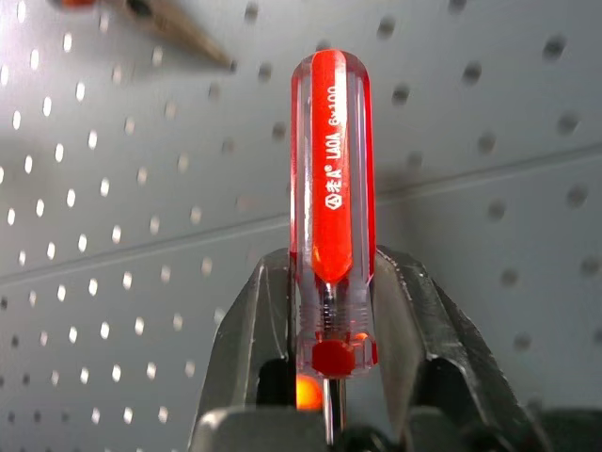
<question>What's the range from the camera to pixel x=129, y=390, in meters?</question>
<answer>0.184 m.</answer>
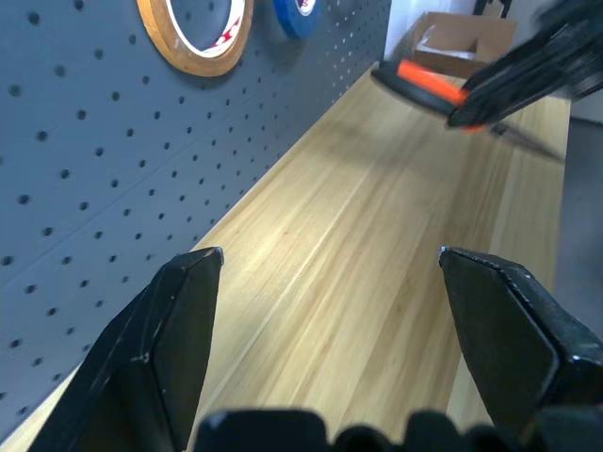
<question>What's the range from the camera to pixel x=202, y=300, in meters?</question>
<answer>0.088 m.</answer>
